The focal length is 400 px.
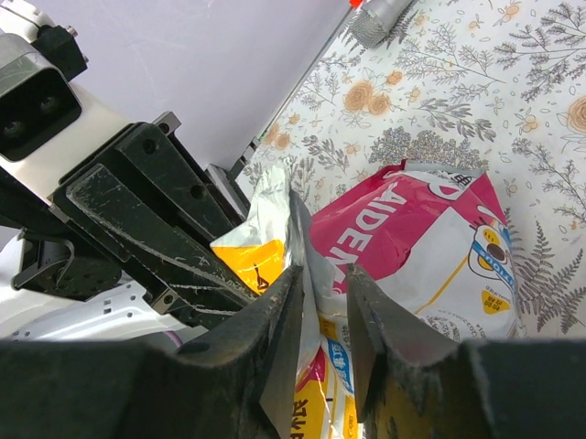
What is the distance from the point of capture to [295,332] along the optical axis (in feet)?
0.412

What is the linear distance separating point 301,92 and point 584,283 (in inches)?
18.22

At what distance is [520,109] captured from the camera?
14.86 inches

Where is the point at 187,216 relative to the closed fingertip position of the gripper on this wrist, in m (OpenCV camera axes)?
(-0.066, -0.022, 0.062)

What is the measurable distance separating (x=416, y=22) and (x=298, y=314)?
491 mm

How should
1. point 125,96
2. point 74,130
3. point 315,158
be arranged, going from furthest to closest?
point 125,96, point 315,158, point 74,130

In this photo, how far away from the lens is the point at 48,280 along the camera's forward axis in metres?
0.323

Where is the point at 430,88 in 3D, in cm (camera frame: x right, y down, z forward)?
(16.4, -15.6, 45.8)

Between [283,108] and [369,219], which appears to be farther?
[283,108]

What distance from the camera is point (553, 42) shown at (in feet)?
1.221

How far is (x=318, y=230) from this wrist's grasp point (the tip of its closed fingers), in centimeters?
9.4

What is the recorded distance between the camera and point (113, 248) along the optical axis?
212 millimetres

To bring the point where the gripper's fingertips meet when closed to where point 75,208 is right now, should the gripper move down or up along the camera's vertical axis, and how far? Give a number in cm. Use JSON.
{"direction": "up", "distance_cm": 2.5}

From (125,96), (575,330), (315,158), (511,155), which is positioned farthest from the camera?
(125,96)

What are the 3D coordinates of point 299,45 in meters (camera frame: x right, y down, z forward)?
(0.013, -0.297, 0.676)

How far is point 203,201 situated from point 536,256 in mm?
292

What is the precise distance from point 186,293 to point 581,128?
1.181ft

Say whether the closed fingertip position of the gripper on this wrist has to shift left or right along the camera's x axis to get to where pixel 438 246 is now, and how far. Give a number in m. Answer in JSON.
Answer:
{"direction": "right", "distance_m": 0.073}

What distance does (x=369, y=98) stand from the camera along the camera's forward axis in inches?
20.49

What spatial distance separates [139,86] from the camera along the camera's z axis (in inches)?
24.11

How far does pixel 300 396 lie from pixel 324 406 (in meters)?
0.012

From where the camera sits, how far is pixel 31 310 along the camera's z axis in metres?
0.355

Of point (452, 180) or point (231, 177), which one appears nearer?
point (452, 180)

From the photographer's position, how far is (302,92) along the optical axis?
619 mm

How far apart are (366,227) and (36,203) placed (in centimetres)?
20.8

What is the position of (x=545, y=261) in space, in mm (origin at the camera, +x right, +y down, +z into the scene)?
(221, 36, 327)

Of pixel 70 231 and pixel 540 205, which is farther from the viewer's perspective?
pixel 540 205
